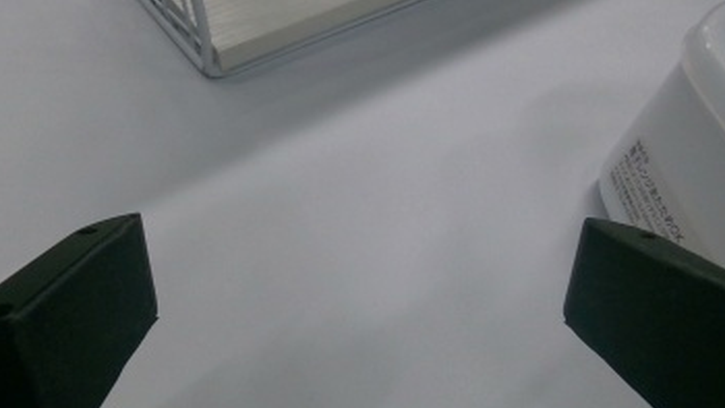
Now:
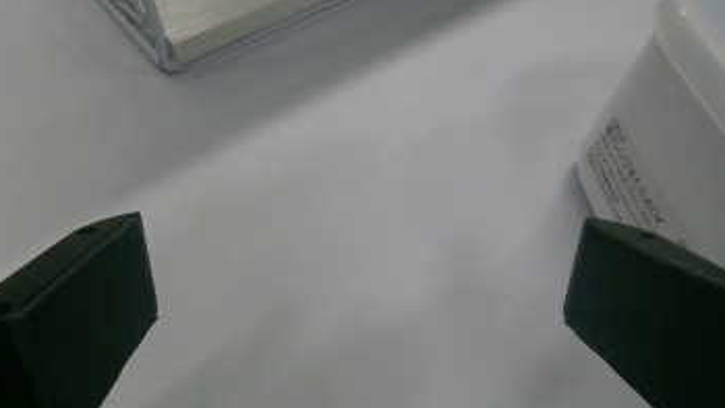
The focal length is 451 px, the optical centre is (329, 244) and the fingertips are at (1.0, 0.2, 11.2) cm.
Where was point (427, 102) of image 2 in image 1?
[458, 117]
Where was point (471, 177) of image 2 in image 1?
[495, 190]
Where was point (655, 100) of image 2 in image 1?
[680, 124]
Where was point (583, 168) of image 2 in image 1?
[605, 186]
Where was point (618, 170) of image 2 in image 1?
[640, 189]
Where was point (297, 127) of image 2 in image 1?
[331, 136]
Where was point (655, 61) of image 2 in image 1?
[680, 88]
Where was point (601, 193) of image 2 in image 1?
[623, 210]
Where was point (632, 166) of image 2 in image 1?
[654, 186]
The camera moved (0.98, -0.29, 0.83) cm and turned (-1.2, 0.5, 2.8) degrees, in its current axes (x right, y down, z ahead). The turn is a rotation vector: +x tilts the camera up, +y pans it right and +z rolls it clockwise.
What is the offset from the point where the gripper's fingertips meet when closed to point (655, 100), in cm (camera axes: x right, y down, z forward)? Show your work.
Same point in image 1: (680, 124)
Lens distortion: small
With the camera's turn undone = (680, 124) rotated by (1.2, -0.5, -2.8) degrees = (669, 98)
Parallax in x = 669 - 655 = 14 px
Pixels from centre = 669 - 329 = 340 px
Depth = (focal length * move right - pixels from centre * move ahead) / parallax = (451 * 0.98 - 340 * 0.83) / 14 = (441.98 - 282.2) / 14 = 159.78 / 14 = 11.4 cm
Right of the camera = (x - centre x) * depth / focal length = (655 - 329) * 11.4 / 451 = 8.2 cm
Down from the camera = (y - centre y) * depth / focal length = (100 - 244) * 11.4 / 451 = -3.6 cm
From the fingertips = (right, down, depth) - fingertips = (8.2, -3.6, 11.4) - (1.0, 0.2, 11.2) = (7.2, -3.8, 0.2) cm
Would closing now pinch that exact spot? no
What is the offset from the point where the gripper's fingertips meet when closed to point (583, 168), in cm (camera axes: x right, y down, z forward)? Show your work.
Same point in image 1: (605, 186)
Lens distortion: small
With the camera's turn undone = (605, 186) rotated by (1.2, -0.5, -2.8) degrees = (597, 163)
Parallax in x = 597 - 583 = 14 px
Pixels from centre = 597 - 329 = 268 px
Depth = (focal length * move right - pixels from centre * move ahead) / parallax = (451 * 0.98 - 268 * 0.83) / 14 = (441.98 - 222.44) / 14 = 219.54 / 14 = 15.7 cm
Right of the camera = (x - centre x) * depth / focal length = (583 - 329) * 15.7 / 451 = 8.8 cm
Down from the camera = (y - centre y) * depth / focal length = (168 - 244) * 15.7 / 451 = -2.6 cm
From the fingertips = (right, down, depth) - fingertips = (8.8, -2.6, 15.7) - (1.0, 0.2, 11.2) = (7.8, -2.8, 4.5) cm
Would closing now pinch that exact spot? no
